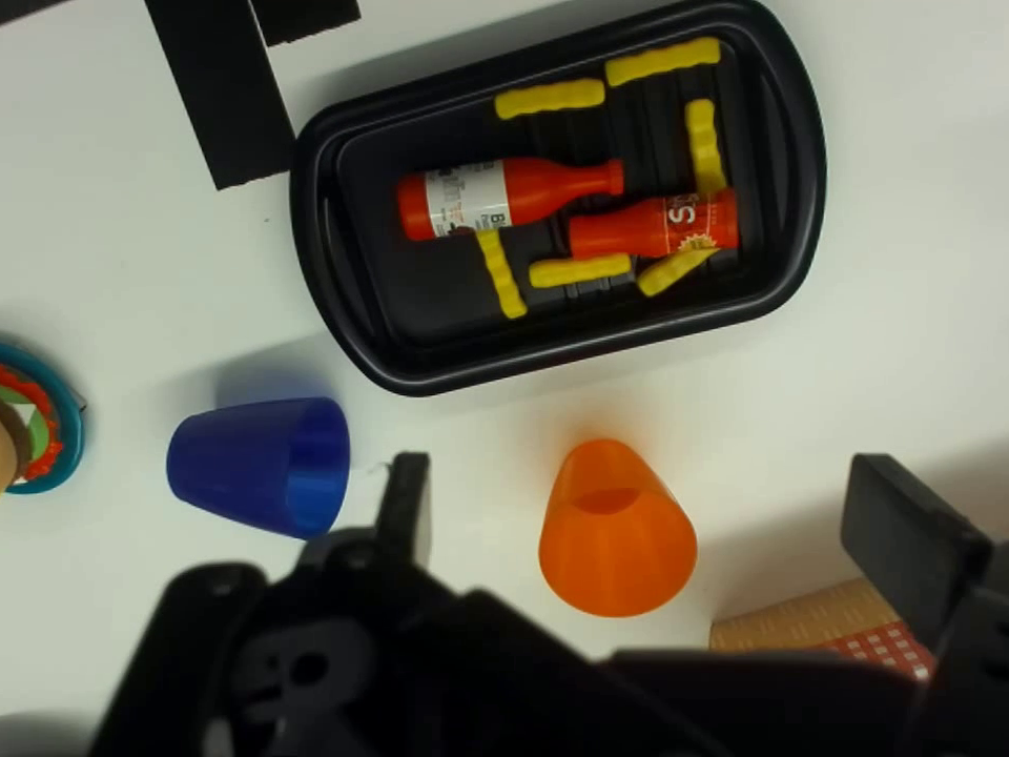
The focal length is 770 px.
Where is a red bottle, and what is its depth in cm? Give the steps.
Position in the image: (498, 192)
Opposite edges: (400, 210), (623, 172)
Apparent span = √((623 - 400)² + (210 - 172)²) = 226 px
Actual span ≈ 11.1 cm
Distance from the camera = focal length · actual span / apparent span = 770 · 11.1 / 226 = 37.8 cm
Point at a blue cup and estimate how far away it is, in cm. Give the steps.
Position in the image: (260, 455)
Opposite edges: (167, 468), (348, 468)
Apparent span = 348 - 167 = 181 px
Actual span ≈ 9.8 cm
Distance from the camera = focal length · actual span / apparent span = 770 · 9.8 / 181 = 41.7 cm
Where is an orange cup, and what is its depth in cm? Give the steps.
Position in the image: (620, 539)
Opposite edges: (558, 473), (660, 605)
Apparent span = √((660 - 558)² + (605 - 473)²) = 167 px
Actual span ≈ 8.7 cm
Distance from the camera = focal length · actual span / apparent span = 770 · 8.7 / 167 = 40.1 cm
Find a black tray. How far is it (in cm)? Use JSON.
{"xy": [405, 295], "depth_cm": 41.7}
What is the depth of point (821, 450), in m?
0.446
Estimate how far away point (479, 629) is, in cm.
9.2
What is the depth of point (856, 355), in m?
0.423
